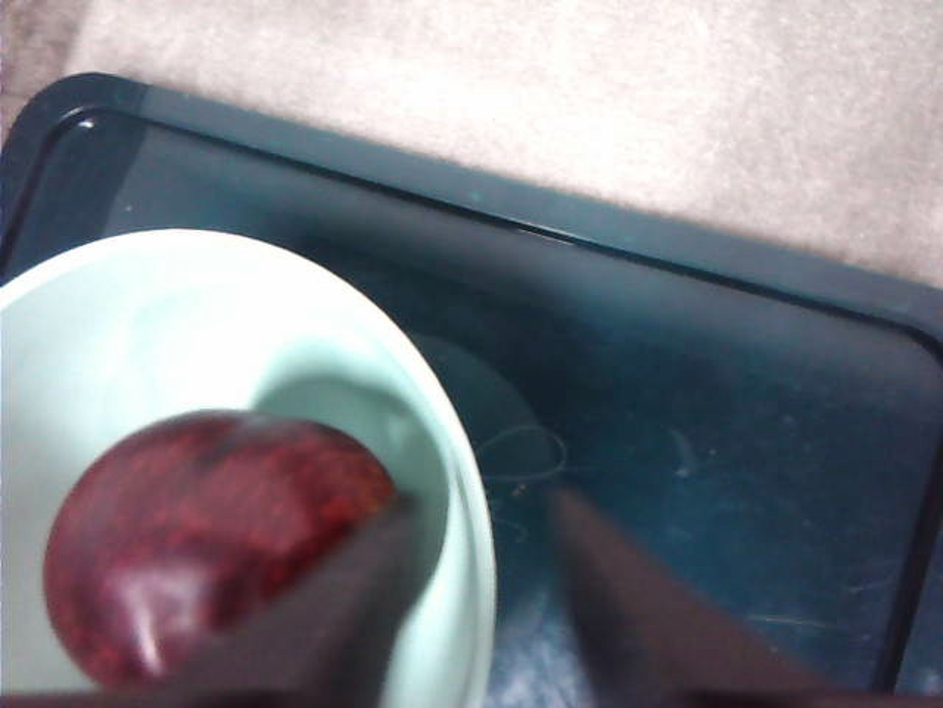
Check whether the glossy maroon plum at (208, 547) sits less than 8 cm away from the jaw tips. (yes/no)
yes
